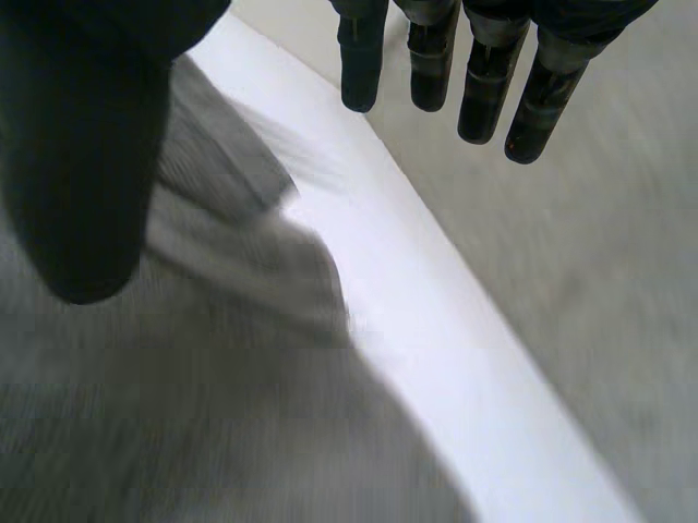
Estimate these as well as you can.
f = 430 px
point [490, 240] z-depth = 67.1cm.
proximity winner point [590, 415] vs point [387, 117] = Point [590, 415].
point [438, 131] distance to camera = 75.8cm.
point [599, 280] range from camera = 57.0cm.
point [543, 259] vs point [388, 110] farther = Point [388, 110].
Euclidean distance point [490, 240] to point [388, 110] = 33.7cm.
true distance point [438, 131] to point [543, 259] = 29.2cm.
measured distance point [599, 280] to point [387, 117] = 47.8cm.
